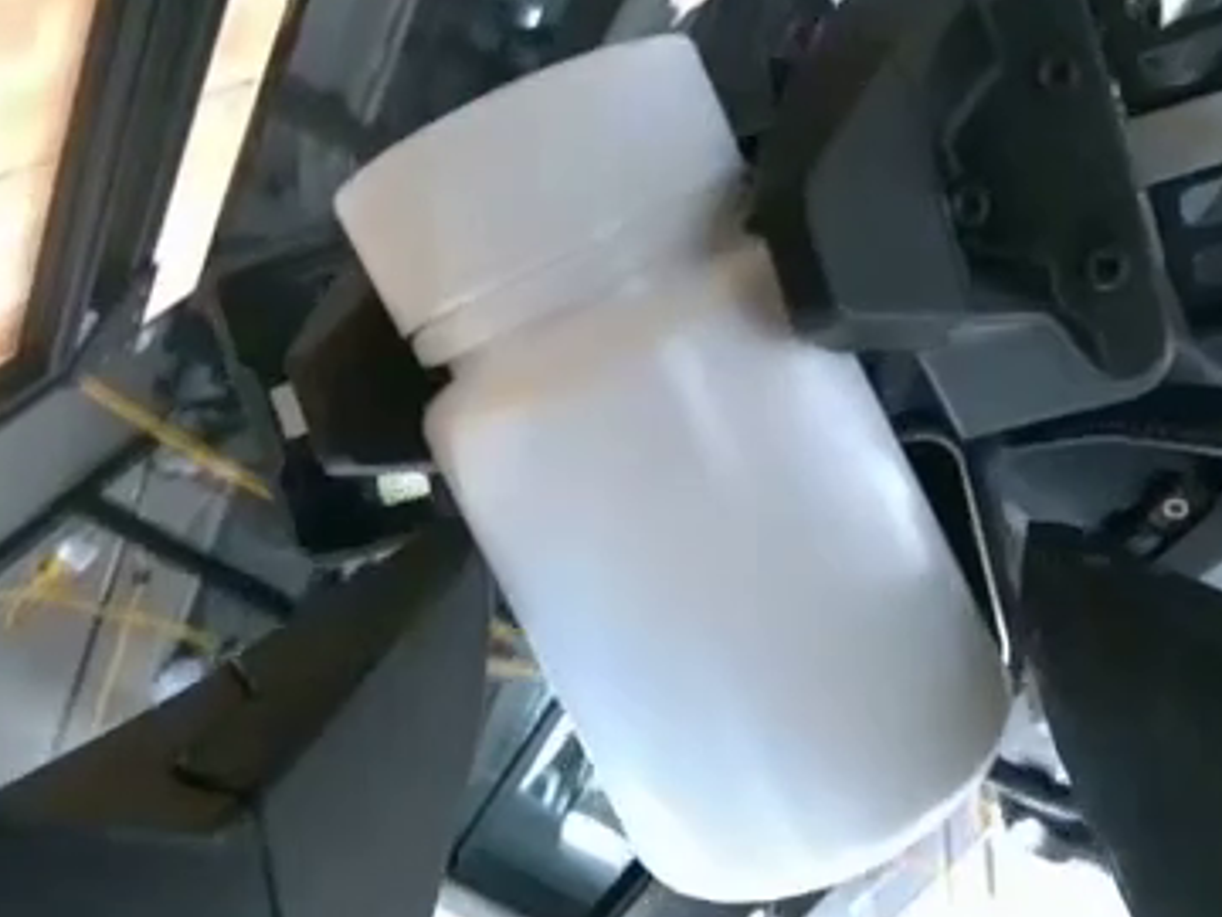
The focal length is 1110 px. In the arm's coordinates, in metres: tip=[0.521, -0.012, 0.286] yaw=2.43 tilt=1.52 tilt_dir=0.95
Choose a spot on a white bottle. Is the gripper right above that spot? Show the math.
White bottle: at (704, 528)
Going straight down, the gripper lands at: (378, 370)
Gap right in the picture ~ 0.005 m
Gap up in the picture ~ 0.017 m (measured parallel to the ground, though from here the point appears below the landing spot)
Picture right, in the arm's axes = (cos(yaw), sin(yaw)) = (cos(2.43), sin(2.43)) = (-0.757, 0.653)
Picture up, in the arm's axes = (-sin(yaw), cos(yaw)) = (-0.653, -0.757)
Move = gap right * picture right + gap up * picture up = 0.005 * (-0.757, 0.653) + 0.017 * (-0.653, -0.757) = (-0.015, -0.010) m
Target = tip + move = (0.521, -0.012) + (-0.015, -0.010) = (0.506, -0.022) m
Distance to move = sqrt((-0.015)**2 + (-0.010)**2) = 0.018 m
Lined up (within 0.02 m)? 0.018 < 0.02, so yes
